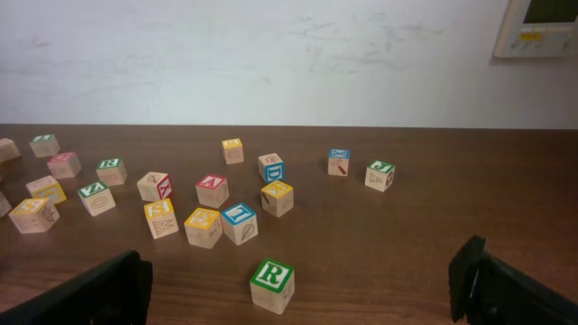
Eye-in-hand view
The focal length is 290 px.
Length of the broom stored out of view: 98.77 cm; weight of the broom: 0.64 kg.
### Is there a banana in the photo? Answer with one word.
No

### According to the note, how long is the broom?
98.77 cm

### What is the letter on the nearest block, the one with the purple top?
The top is green; the letter is R.

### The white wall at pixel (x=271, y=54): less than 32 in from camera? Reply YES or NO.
YES

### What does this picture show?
Many small wooden blocks with coloured faces are scattered on a dark brown table in front of a pale wall, with black gripper fingers at the lower edges.

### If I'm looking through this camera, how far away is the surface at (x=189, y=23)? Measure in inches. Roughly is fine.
around 22 in

